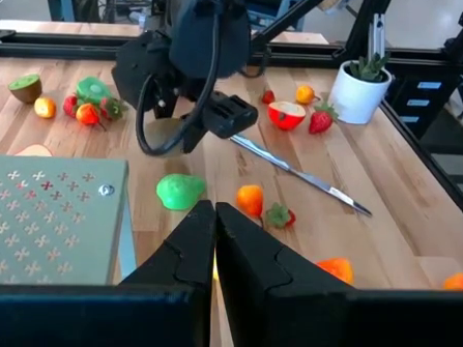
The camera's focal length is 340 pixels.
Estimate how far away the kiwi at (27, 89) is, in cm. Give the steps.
Actual span ≈ 4.5 cm
Opposite edges: (15, 97), (40, 81)
Span in the image = sqrt((40 - 15)^2 + (97 - 81)^2) = 30 px
Depth = focal length * actual span / span in the image = 340 * 4.5 / 30 = 51.0 cm
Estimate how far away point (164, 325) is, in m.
0.04
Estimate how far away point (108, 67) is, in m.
0.64
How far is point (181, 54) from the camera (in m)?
0.26
